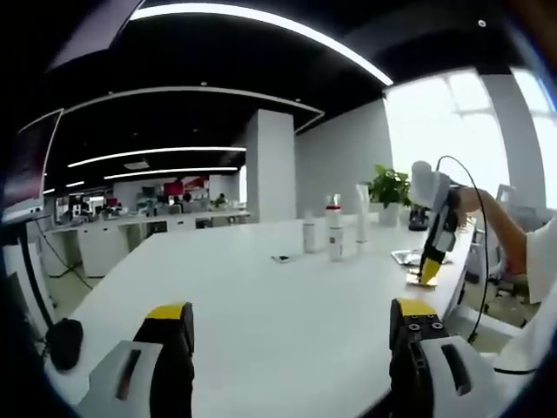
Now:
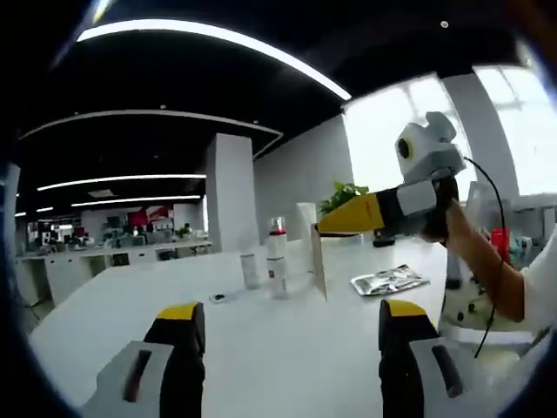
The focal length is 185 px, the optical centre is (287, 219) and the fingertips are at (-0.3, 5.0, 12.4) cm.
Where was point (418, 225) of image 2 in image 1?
[441, 215]
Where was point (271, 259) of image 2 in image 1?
[334, 227]
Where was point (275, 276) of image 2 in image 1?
[335, 242]
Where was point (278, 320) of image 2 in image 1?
[333, 281]
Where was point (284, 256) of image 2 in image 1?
[342, 226]
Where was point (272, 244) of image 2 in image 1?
[335, 216]
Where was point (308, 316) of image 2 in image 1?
[357, 280]
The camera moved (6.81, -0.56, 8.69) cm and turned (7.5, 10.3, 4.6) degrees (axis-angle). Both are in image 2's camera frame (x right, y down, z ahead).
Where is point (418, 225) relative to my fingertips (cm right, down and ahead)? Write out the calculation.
In image 1: (441, 215)
Lens distortion: too large to triangulate
Estimated depth ≈ 13.3 cm
Right of the camera ≈ 11.5 cm
Down from the camera ≈ 0.5 cm
From the fingertips = (right, down, depth) - fingertips = (11.5, 0.5, 13.3) - (-0.3, 5.0, 12.4) = (11.8, -4.5, 0.9) cm
Between the fingers? no
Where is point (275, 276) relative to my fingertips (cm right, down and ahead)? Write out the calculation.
In image 1: (335, 242)
Lens distortion: too large to triangulate
Estimated depth ≈ 34.6 cm
Right of the camera ≈ -2.4 cm
Down from the camera ≈ 11.1 cm
From the fingertips = (right, down, depth) - fingertips = (-2.4, 11.1, 34.6) - (-0.3, 5.0, 12.4) = (-2.1, 6.1, 22.2) cm
Between the fingers? no
